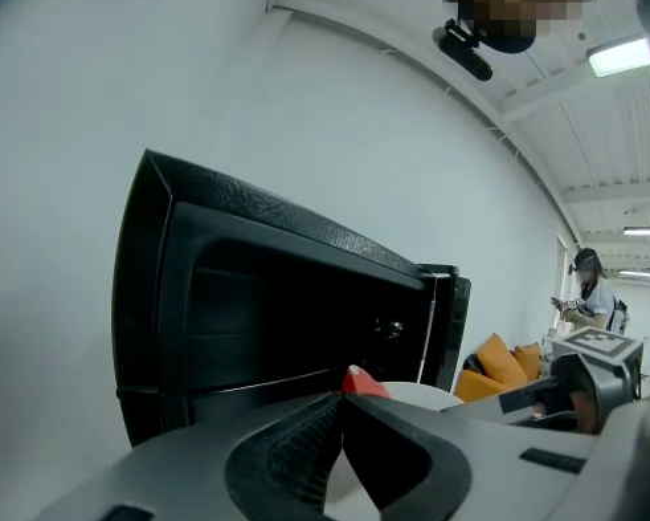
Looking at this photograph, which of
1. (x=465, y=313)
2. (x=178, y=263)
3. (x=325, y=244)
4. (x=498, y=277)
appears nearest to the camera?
(x=178, y=263)

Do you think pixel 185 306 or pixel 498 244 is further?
pixel 498 244

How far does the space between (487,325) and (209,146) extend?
84.89 inches

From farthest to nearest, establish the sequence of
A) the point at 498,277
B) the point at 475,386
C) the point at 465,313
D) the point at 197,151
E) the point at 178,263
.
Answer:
the point at 498,277 → the point at 475,386 → the point at 197,151 → the point at 465,313 → the point at 178,263

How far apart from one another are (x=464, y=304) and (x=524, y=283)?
7.259 feet

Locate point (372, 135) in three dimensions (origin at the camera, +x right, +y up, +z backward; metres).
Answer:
(0.254, 0.706, -1.039)

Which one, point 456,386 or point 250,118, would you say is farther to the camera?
point 456,386

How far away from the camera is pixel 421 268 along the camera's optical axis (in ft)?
0.911

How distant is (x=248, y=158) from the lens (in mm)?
843

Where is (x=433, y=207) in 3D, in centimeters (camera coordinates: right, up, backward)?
(65.9, 34.3, -113.5)

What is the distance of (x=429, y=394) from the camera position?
5.63 inches

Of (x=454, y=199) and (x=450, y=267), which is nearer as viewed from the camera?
(x=450, y=267)

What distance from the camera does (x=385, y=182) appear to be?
3.424ft

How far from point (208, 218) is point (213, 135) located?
0.993 m

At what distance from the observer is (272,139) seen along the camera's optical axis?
0.879 metres

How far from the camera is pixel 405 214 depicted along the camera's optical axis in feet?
3.506

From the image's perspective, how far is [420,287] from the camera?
0.280m

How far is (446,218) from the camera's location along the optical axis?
1.168 metres

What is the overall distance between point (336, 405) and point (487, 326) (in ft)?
6.035

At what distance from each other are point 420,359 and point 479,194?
1.607 metres

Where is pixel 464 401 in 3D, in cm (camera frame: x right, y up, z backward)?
(102.3, -100.6, -104.8)

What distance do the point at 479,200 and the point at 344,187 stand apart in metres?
1.137

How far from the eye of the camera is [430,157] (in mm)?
1159
